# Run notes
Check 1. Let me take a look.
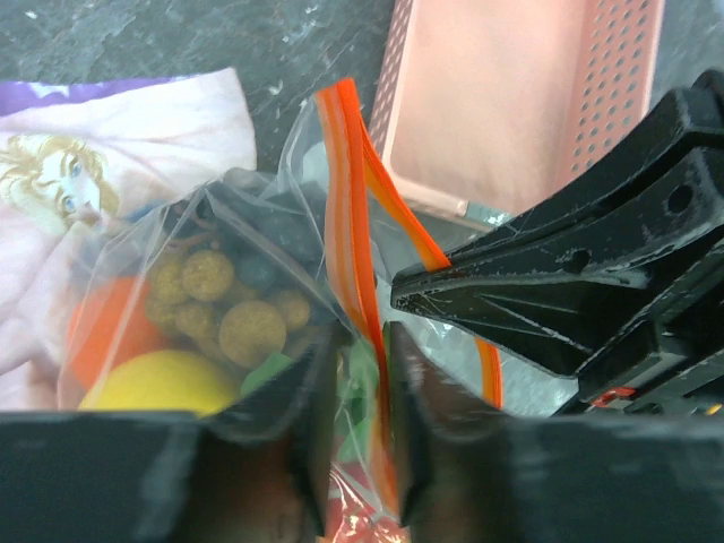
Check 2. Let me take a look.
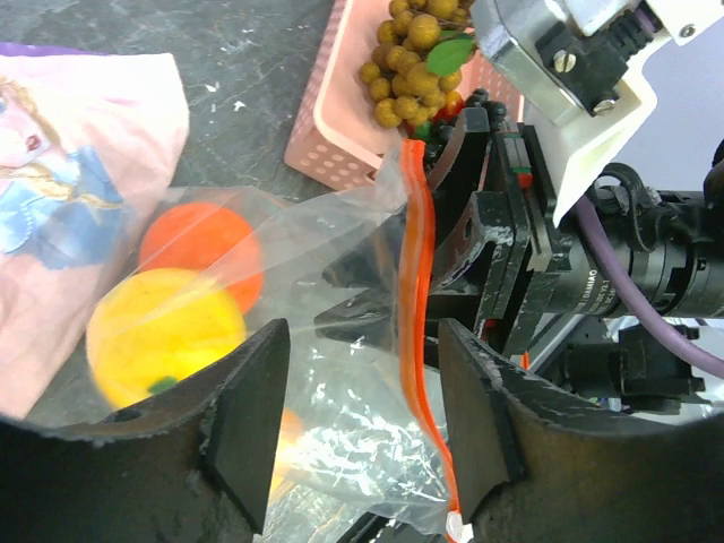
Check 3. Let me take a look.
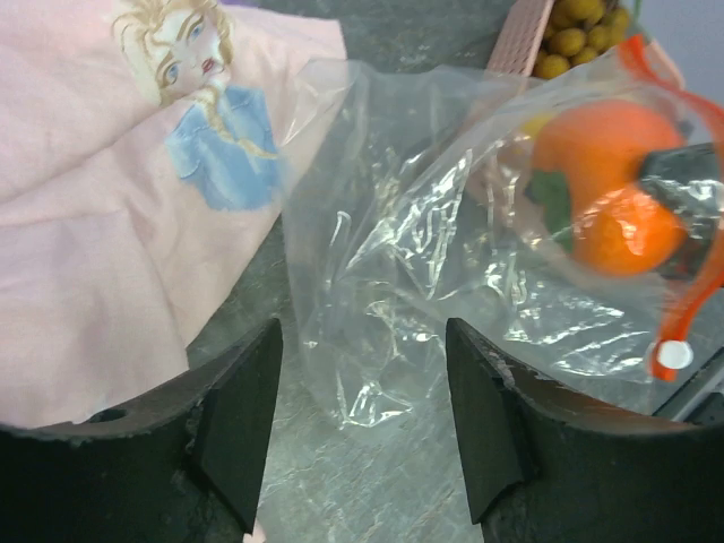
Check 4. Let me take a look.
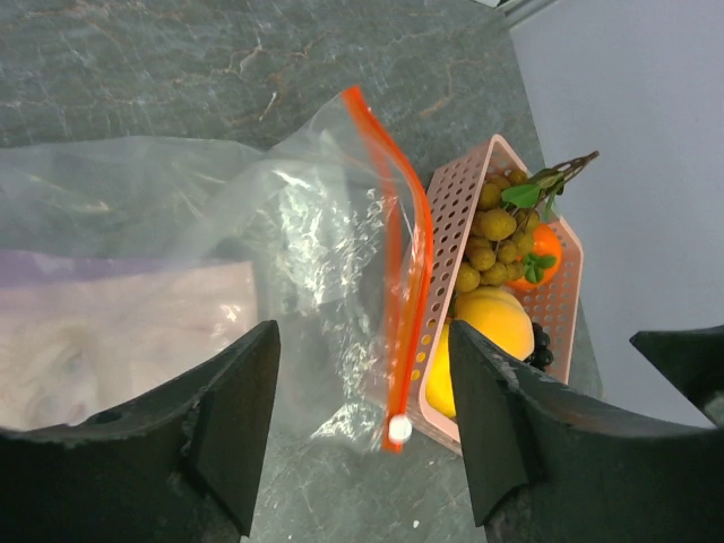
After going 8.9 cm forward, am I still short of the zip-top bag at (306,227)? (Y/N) Y.
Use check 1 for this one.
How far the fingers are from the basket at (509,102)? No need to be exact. Close to 34 cm.
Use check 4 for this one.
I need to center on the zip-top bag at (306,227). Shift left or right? My answer: left.
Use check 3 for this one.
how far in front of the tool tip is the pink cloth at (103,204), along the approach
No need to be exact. That'd be 8 cm.
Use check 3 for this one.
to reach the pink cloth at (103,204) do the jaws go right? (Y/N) N.
